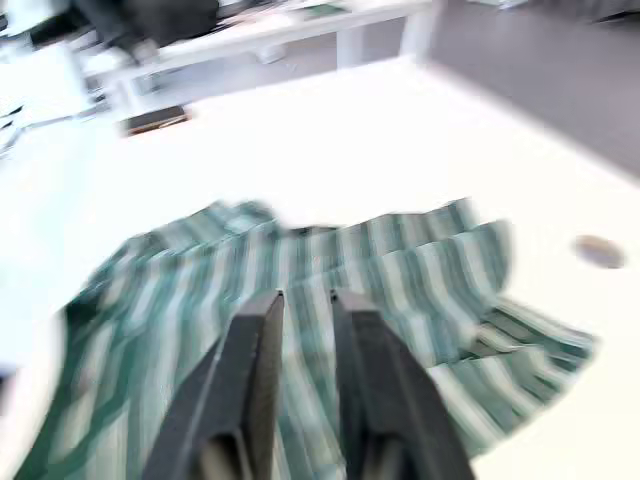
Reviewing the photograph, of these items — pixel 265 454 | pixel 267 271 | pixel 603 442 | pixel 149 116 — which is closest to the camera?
pixel 265 454

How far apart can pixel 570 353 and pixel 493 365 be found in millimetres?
59

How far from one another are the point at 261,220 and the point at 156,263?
12.2 cm

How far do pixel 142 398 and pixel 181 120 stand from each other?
0.551 meters

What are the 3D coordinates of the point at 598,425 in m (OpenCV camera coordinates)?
(0.180, 0.106, 0.191)

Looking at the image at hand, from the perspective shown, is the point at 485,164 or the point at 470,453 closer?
the point at 470,453

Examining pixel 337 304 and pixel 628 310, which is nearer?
pixel 337 304

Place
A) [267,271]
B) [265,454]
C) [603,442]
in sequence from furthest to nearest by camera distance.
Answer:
[267,271]
[603,442]
[265,454]

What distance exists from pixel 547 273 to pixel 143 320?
36.2 cm

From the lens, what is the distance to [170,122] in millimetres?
603

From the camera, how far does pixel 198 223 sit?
36.7 centimetres

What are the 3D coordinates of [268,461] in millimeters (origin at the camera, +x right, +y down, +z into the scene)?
(-11, 45, 68)

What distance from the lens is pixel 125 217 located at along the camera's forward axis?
411mm

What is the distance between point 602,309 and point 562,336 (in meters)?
0.046

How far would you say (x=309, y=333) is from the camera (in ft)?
0.804

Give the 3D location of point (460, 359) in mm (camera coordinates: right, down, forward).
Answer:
(103, 71, 220)

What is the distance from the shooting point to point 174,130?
0.584 meters

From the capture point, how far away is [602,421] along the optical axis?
0.631ft

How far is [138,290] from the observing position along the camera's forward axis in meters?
0.311

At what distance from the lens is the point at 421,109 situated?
1.673 feet

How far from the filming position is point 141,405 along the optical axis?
0.747ft

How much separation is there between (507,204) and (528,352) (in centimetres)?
17.5
